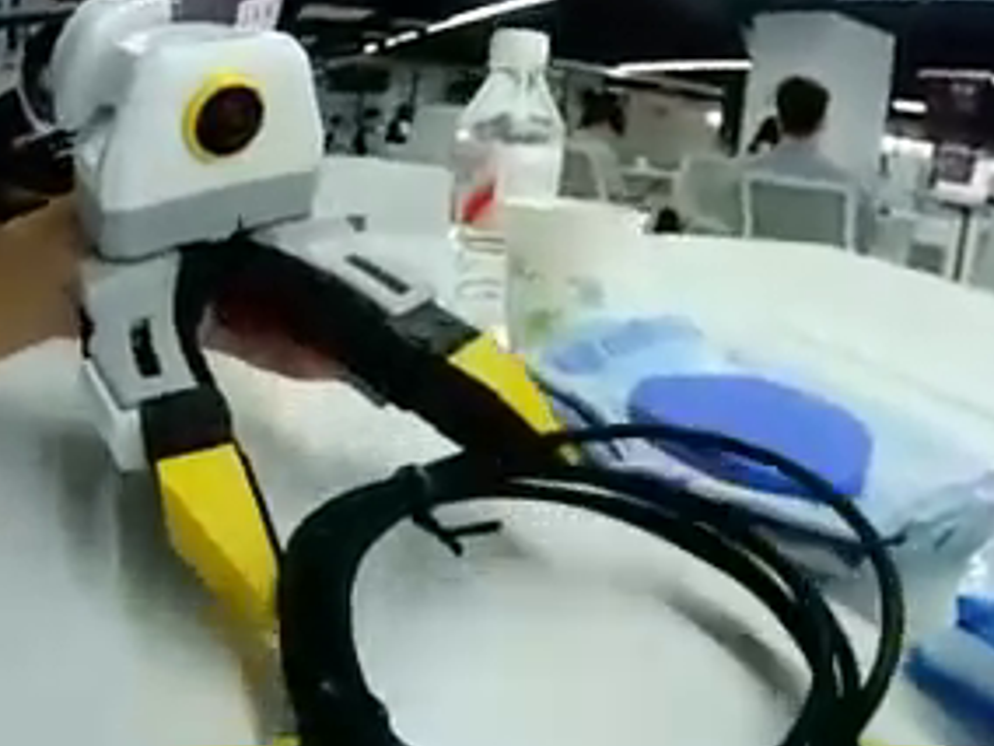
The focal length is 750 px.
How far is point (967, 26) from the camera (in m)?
4.057
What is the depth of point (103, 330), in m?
0.174
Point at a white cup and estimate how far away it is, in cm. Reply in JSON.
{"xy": [572, 250], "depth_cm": 34.6}
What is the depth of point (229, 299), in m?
0.236
